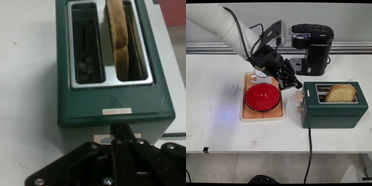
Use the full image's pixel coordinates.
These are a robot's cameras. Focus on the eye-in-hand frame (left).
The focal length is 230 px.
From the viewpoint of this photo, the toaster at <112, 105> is 26 cm away.
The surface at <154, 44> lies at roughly 30 cm from the camera.
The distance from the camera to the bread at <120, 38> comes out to 27 cm.
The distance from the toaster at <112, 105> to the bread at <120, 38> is 8 cm.
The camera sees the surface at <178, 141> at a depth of 41 cm.
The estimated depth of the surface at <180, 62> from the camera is 128 cm.
